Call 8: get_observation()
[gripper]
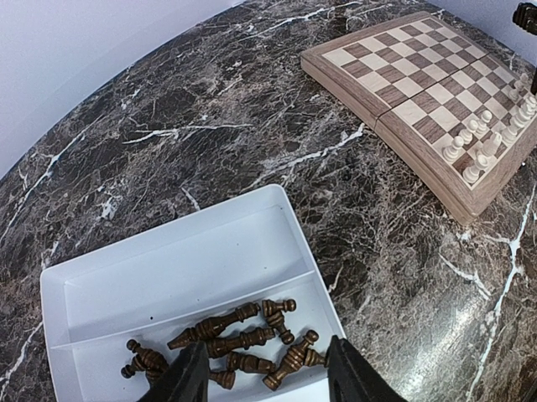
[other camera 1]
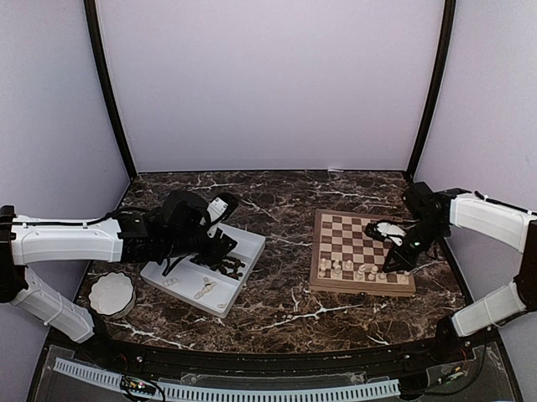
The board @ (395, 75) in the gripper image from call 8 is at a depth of 303 mm.
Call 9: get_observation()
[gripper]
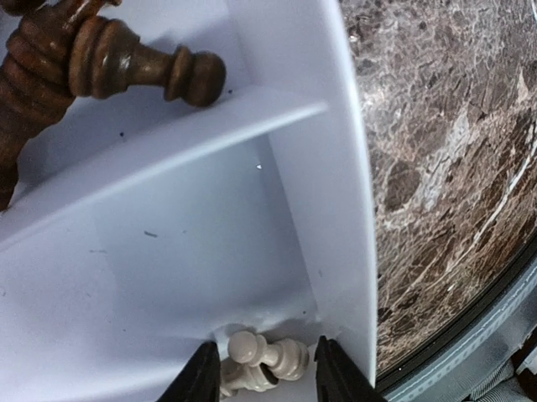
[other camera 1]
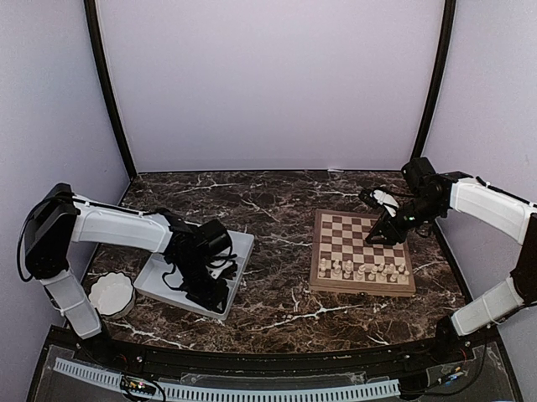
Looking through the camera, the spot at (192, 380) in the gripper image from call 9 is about 66 mm away.
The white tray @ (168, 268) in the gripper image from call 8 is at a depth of 259 mm.
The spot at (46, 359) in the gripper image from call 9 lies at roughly 76 mm from the camera.
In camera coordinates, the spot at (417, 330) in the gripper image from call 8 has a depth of 206 mm.
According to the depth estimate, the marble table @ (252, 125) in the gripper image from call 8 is 324 mm from the camera.
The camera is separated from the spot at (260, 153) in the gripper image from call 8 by 305 mm.
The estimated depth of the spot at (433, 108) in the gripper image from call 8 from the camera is 275 mm.
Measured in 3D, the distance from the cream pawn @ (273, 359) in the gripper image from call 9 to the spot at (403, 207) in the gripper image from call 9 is 67 mm.
